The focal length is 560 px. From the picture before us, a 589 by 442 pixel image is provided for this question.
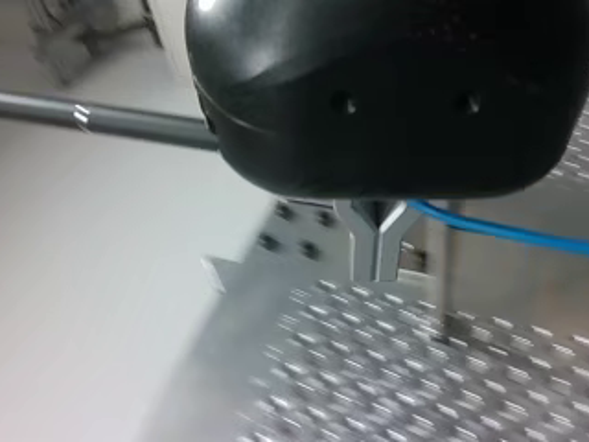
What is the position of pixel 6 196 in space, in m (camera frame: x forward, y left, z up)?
(1.680, 0.828, 0.071)

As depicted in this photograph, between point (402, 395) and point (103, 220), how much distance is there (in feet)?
4.556

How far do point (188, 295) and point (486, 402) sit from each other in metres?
1.093

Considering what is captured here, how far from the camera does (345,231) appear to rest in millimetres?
368

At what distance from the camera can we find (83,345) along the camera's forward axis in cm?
124.6

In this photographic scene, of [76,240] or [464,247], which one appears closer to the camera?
[464,247]

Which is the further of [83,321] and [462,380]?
[83,321]

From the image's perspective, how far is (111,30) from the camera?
220.4cm

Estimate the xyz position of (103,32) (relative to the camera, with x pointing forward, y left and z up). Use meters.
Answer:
(2.196, 0.718, 0.713)

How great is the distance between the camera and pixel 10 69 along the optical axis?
2.284 metres

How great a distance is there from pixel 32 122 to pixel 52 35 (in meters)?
1.605

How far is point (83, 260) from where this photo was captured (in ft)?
4.720

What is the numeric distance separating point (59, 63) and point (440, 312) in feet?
6.894

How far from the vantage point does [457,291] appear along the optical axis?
0.318 meters

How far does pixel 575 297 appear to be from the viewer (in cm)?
30.3

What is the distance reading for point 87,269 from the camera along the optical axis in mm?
1415

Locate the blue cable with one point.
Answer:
[562, 242]

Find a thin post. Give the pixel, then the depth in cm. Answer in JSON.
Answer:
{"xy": [446, 277], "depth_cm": 27.2}

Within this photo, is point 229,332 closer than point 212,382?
No
